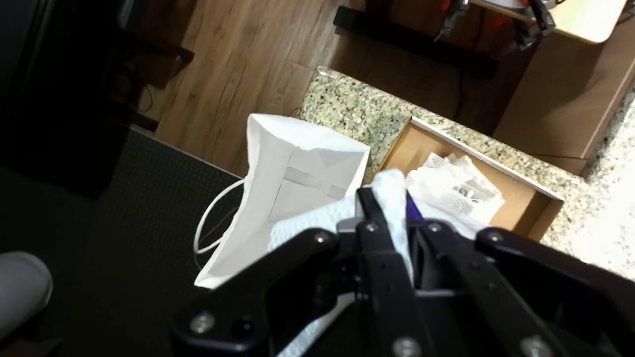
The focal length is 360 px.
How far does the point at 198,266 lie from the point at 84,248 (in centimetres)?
60.6

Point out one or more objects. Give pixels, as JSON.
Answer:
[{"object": "held cloth", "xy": [313, 217]}]

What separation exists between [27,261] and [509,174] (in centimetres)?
217.6

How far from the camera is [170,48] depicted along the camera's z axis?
1.59m

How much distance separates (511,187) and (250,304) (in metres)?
0.74

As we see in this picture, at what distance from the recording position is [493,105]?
1.54 metres

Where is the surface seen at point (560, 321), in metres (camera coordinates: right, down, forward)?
(0.069, 0.041, 0.105)

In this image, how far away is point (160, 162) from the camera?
1.75 metres

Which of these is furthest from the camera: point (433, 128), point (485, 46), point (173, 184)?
point (173, 184)

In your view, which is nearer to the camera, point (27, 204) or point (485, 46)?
point (485, 46)

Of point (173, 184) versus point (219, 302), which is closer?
point (219, 302)

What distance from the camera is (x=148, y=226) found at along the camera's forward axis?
1.78m

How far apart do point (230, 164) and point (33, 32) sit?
2.863 feet

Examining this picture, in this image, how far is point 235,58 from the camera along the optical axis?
5.500 ft

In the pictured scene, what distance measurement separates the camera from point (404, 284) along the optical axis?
0.299 ft

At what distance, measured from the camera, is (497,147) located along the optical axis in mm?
707

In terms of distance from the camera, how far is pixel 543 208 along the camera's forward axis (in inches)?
28.11

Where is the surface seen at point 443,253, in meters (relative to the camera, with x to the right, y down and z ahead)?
(0.037, 0.022, 0.110)
